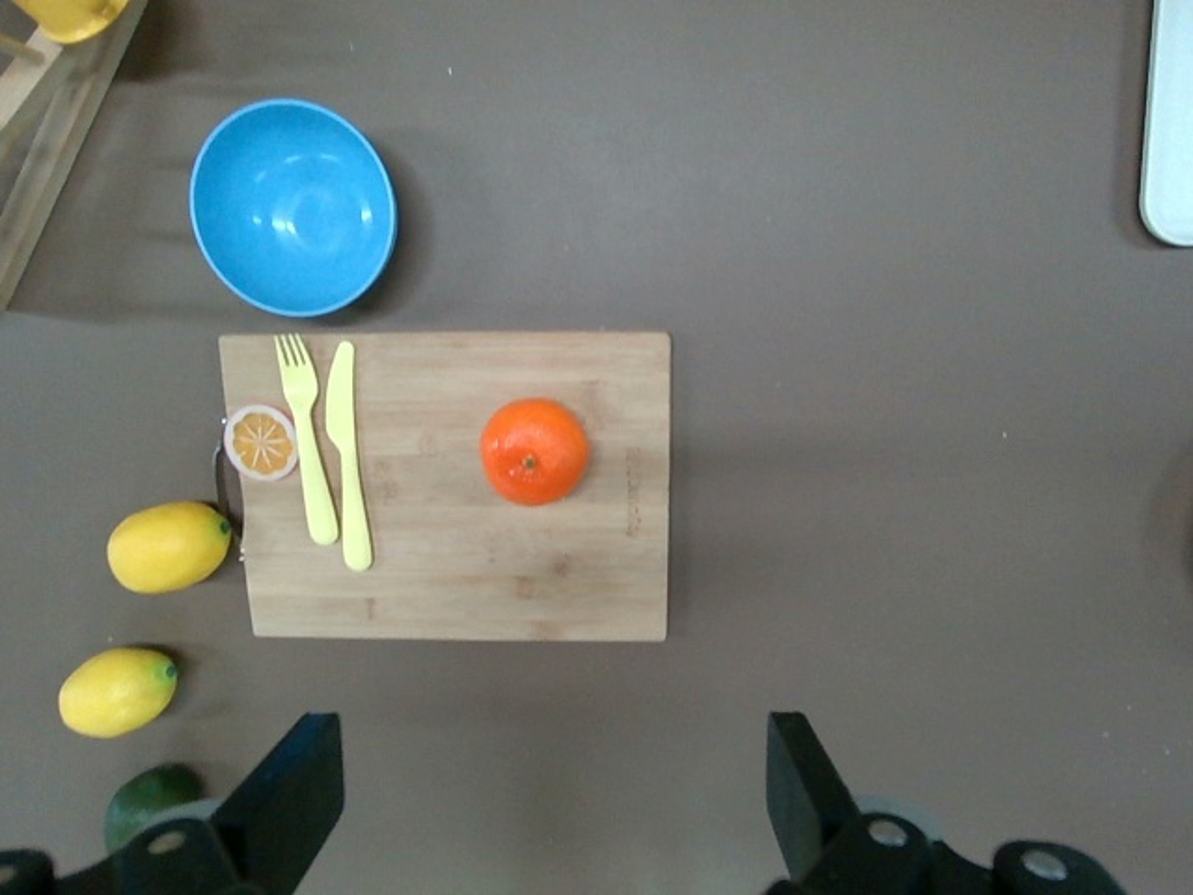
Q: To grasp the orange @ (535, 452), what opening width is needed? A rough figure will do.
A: Somewhere near 7 cm.
